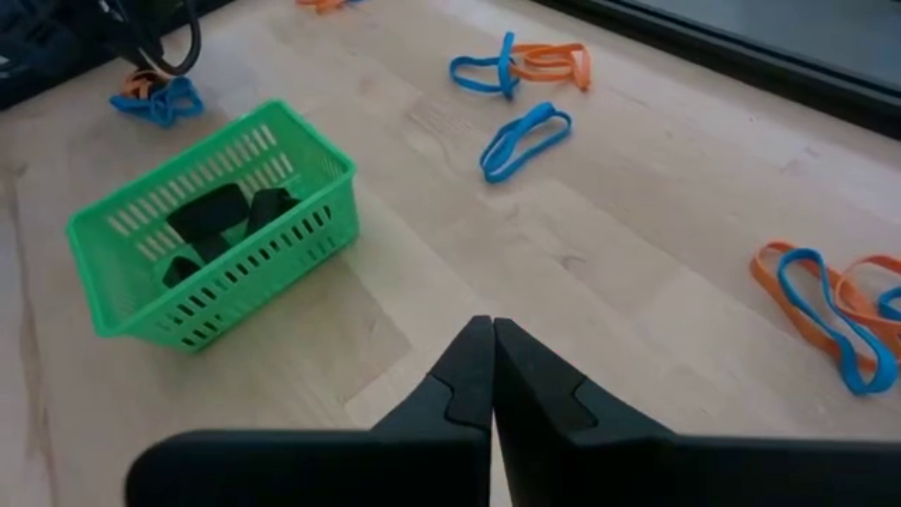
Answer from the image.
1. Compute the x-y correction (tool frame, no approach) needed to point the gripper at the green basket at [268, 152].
Left: 143 millimetres, up: 11 millimetres
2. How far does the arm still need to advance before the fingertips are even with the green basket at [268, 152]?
231 millimetres
